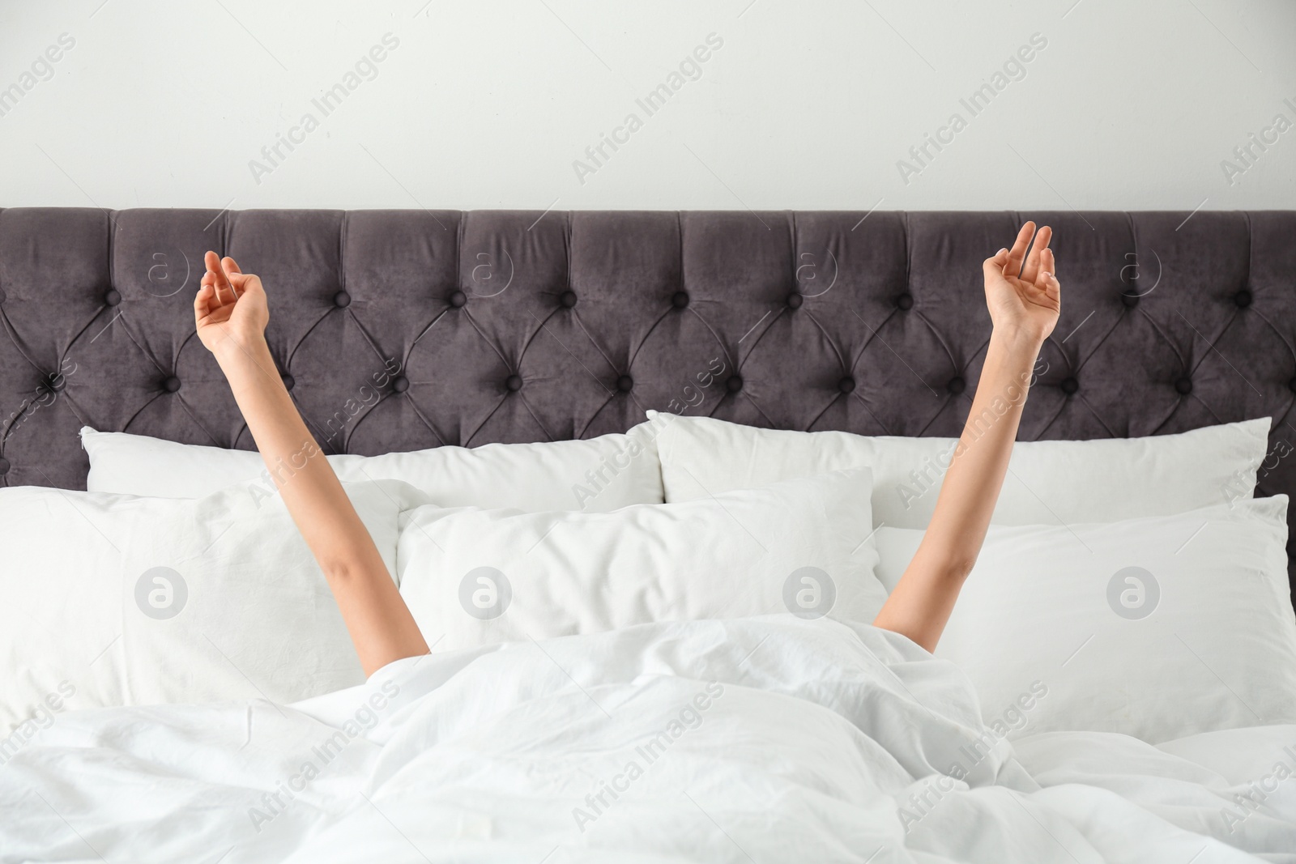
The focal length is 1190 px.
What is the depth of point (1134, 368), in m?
1.499
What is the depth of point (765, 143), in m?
1.584
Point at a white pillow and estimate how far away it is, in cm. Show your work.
Position in the image: (1027, 479)
Opposite edges: (658, 453), (1255, 479)
Size in the image = sqrt((1255 - 658)^2 + (479 - 453)^2) = 598 px
Actual size ≈ 70.0 cm
Distance from the camera = focal length * actual size / size in the image = 1190 * 70.0 / 598 = 139.3 cm
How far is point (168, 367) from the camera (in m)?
1.480
